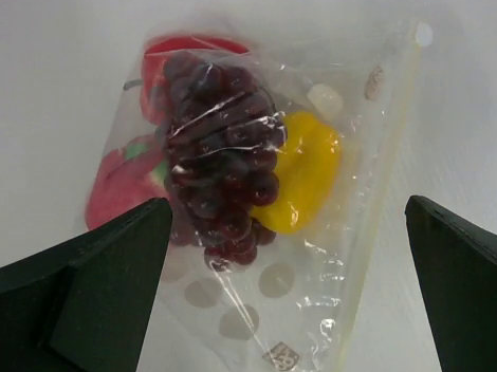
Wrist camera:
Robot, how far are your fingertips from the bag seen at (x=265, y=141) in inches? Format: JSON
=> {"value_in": 4.6}
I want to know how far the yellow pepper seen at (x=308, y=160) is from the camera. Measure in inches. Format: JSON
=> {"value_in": 11.3}
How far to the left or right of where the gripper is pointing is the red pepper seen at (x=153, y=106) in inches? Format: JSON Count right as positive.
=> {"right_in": -3.6}
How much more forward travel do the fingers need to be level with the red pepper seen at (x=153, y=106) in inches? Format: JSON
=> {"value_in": 4.9}
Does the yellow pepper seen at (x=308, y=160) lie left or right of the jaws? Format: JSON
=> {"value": "right"}
